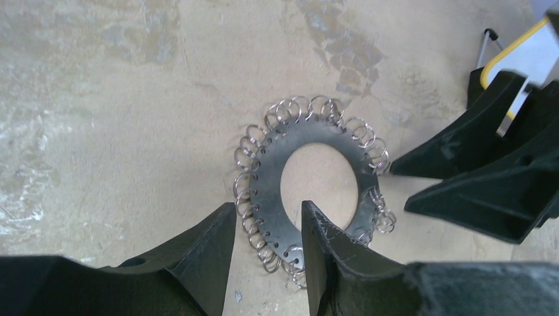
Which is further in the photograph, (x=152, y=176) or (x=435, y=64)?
(x=435, y=64)

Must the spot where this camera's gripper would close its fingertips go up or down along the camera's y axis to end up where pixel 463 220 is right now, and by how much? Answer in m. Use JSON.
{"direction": "down", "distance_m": 0.020}

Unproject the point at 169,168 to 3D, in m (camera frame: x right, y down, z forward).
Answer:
(-0.081, 0.005, 0.199)

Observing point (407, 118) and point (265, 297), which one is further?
point (407, 118)

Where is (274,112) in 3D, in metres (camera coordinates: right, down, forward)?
(-0.008, -0.042, 0.247)

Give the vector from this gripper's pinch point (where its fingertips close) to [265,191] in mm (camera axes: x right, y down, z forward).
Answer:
(-7, 0, 81)

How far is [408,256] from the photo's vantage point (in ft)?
0.958

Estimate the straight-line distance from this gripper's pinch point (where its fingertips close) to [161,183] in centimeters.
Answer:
9.0

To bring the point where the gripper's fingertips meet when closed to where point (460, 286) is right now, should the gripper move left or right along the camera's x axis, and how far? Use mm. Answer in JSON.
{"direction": "right", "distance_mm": 27}

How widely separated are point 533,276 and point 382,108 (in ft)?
0.983

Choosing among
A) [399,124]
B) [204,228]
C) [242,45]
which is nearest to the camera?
[204,228]

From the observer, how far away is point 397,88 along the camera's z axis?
0.331 meters

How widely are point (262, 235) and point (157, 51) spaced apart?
16.0cm

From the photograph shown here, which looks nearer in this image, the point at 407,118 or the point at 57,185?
the point at 57,185

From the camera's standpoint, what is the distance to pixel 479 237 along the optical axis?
0.355 metres

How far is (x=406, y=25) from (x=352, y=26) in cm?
9.8

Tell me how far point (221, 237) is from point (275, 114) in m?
0.156

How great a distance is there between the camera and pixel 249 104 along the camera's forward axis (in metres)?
0.237

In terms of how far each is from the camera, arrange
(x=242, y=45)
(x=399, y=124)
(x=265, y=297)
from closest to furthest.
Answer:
1. (x=265, y=297)
2. (x=242, y=45)
3. (x=399, y=124)

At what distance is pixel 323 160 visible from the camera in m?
0.262

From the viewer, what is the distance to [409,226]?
300 mm

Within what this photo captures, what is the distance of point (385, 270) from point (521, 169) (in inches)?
6.88

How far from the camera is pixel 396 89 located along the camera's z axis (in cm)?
32.9

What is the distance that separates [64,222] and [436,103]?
396 mm

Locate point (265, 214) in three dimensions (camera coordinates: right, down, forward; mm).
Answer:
(-15, 42, 225)

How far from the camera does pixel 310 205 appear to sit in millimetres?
138

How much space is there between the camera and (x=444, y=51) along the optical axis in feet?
1.287
